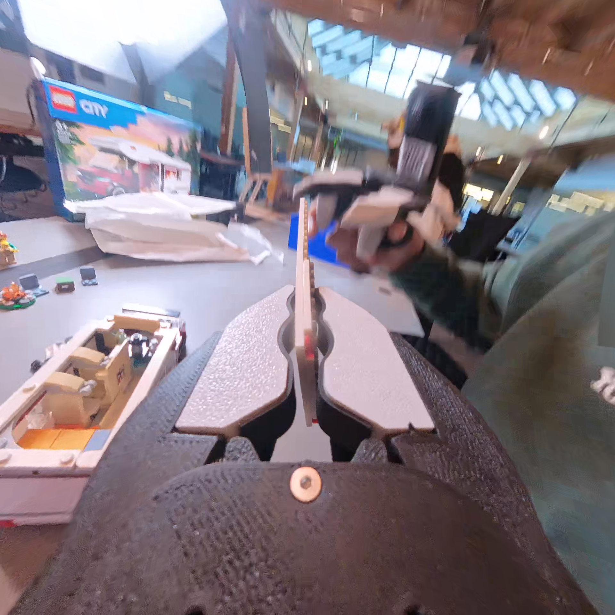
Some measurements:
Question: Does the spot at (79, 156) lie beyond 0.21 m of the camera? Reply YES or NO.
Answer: YES

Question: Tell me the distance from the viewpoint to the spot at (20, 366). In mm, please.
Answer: 228

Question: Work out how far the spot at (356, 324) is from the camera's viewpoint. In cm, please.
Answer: 9.9

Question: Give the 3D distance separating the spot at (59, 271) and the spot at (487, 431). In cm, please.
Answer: 50.1

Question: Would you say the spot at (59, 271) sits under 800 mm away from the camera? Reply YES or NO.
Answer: YES

